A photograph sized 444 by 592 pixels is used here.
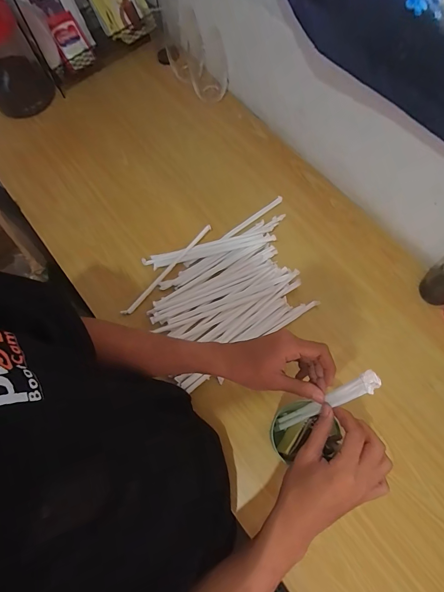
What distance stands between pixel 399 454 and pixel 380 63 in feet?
1.905

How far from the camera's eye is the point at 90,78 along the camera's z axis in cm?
88.7

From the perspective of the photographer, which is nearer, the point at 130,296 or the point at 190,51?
the point at 130,296

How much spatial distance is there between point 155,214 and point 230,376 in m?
0.444

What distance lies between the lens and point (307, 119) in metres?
0.671

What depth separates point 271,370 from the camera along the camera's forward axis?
37.4cm

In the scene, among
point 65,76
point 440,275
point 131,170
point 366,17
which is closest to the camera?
point 366,17

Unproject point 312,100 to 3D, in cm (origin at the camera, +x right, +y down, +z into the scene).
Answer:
(17.0, -35.5, 63.3)

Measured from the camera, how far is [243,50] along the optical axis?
2.493 feet

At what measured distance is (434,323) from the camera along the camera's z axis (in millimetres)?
569

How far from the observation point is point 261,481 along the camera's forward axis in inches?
18.92

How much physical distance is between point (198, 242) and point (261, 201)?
0.526ft

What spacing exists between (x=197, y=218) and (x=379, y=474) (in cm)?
54.6

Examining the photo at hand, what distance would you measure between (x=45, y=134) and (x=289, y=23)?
23.47 inches

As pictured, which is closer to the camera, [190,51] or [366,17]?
[366,17]

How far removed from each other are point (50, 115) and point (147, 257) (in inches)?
19.70

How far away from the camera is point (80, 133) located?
32.96 inches

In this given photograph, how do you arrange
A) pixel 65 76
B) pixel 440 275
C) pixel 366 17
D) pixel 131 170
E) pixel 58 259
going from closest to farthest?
pixel 366 17, pixel 440 275, pixel 58 259, pixel 131 170, pixel 65 76

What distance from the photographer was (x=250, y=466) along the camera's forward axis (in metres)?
0.493

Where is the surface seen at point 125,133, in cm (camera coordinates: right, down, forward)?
(-22.3, -37.2, 81.1)

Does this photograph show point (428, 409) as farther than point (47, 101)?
No

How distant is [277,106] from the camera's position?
2.386ft

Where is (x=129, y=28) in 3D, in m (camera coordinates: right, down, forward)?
(-0.219, -0.638, 0.866)
